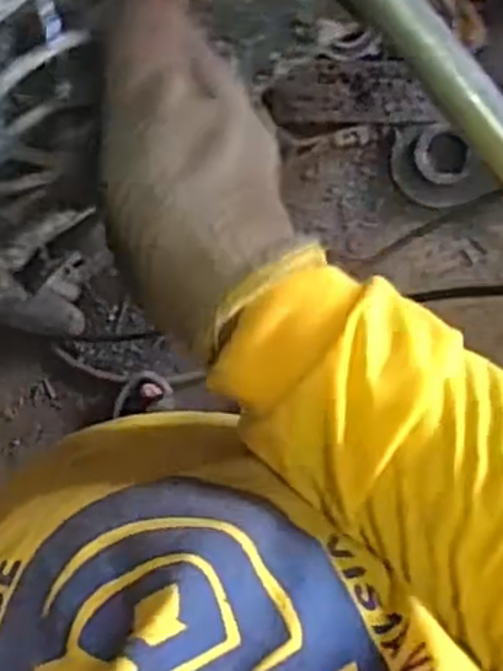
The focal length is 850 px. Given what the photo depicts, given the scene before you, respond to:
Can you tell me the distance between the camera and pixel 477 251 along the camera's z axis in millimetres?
1331

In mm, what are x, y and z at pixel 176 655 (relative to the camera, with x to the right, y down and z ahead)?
(-22, 97, 248)

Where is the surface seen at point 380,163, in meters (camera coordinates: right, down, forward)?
(0.179, -0.239, 1.288)

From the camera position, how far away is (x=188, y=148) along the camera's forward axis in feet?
0.987

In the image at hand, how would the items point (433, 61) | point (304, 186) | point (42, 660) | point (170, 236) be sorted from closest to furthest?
point (42, 660) < point (170, 236) < point (433, 61) < point (304, 186)

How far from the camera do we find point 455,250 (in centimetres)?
132.1

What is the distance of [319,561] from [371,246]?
105.1 cm

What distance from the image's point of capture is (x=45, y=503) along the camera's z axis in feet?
1.045

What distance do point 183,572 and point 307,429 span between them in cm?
7.3

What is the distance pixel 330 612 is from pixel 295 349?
0.092m

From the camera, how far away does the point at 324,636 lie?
0.280m

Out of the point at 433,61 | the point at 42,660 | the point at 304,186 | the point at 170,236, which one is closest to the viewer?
the point at 42,660

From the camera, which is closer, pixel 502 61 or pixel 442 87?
pixel 442 87

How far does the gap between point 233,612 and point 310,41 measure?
270 millimetres

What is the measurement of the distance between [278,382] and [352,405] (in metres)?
0.028

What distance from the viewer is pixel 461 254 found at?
1.325 meters

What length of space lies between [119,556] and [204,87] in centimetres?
16.6

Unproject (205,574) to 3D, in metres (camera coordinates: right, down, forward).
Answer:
(-0.015, 0.079, 0.274)

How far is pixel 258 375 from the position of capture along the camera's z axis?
1.019 feet

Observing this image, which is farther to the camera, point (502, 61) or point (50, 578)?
point (502, 61)

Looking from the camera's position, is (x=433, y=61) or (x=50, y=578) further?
(x=433, y=61)

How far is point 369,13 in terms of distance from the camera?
0.412 metres

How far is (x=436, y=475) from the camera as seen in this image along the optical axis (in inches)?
11.92
